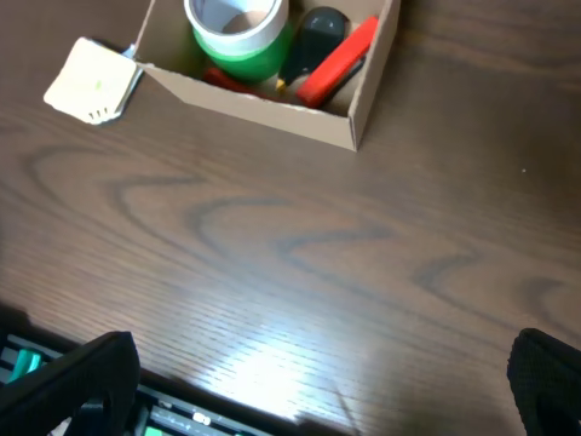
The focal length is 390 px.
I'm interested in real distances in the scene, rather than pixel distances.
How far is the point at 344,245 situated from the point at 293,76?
17.5 cm

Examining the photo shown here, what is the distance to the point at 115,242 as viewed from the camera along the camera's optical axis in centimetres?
42.6

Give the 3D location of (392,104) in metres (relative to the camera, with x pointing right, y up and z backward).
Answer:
(0.101, 0.112, -0.380)

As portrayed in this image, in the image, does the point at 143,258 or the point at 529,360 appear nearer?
the point at 529,360

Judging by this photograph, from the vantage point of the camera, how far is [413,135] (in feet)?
1.224

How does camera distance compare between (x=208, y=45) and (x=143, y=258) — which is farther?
(x=143, y=258)

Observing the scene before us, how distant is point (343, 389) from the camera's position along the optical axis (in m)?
0.362

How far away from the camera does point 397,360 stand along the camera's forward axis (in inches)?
13.98

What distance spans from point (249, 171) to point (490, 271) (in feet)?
0.822

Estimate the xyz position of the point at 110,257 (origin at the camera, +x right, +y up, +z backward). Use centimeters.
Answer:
(-18.7, -4.1, -42.5)

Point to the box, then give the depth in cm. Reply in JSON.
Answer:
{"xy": [264, 103], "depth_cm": 31.2}

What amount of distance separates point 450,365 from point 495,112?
241mm

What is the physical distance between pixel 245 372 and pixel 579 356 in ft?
1.145

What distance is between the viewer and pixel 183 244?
1.345 ft

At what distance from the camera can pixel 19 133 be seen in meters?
0.463

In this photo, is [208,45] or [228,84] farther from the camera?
[228,84]

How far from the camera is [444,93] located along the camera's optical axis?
371 millimetres

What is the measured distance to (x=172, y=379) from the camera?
1.304 feet
